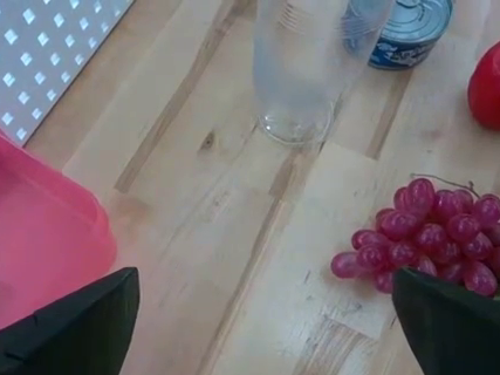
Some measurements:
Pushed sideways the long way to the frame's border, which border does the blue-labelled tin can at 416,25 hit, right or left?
Left
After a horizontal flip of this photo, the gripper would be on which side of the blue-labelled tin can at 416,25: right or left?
Right
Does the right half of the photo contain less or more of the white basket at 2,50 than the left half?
Less
